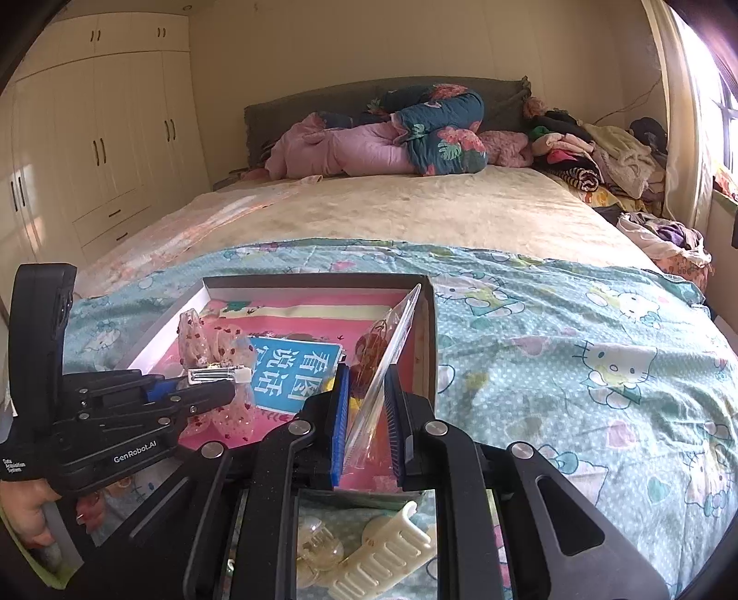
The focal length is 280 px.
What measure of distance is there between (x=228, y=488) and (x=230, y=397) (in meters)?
0.127

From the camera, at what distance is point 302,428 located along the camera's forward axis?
7.8 cm

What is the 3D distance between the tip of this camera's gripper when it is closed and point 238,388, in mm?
111

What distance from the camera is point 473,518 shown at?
4.4cm

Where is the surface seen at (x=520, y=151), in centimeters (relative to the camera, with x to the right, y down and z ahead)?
(86.3, -84.6, 124.5)

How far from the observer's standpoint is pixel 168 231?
0.853 metres

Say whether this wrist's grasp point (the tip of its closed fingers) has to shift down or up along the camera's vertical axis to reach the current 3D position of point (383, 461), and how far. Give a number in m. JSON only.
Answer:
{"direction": "down", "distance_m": 0.064}

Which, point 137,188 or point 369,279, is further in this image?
point 137,188

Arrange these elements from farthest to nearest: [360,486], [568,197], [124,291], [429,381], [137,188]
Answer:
[137,188]
[568,197]
[124,291]
[429,381]
[360,486]

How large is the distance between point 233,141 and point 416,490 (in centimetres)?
288.8

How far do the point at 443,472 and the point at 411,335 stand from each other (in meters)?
0.212

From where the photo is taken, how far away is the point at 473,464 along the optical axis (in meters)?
0.061

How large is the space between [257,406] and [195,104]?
316.4cm

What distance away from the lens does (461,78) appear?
144.3 cm

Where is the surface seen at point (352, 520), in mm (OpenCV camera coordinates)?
(-8, 125, 127)

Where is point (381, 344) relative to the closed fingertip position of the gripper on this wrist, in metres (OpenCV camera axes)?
(0.006, -0.017, 0.003)

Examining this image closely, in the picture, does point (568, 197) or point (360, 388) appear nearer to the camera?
point (360, 388)

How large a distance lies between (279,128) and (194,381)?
2.215 metres

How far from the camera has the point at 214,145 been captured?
2.188m

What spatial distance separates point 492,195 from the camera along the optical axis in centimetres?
73.0

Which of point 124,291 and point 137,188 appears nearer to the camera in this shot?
point 124,291

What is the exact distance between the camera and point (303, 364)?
0.248m

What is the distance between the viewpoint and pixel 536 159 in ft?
4.102

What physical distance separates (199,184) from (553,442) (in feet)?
10.290

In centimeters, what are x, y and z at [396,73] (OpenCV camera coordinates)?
(22.1, -168.1, 156.9)

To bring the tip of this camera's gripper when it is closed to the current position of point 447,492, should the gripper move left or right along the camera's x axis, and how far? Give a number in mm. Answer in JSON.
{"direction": "right", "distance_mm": 18}

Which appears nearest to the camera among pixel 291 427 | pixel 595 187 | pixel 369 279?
pixel 291 427
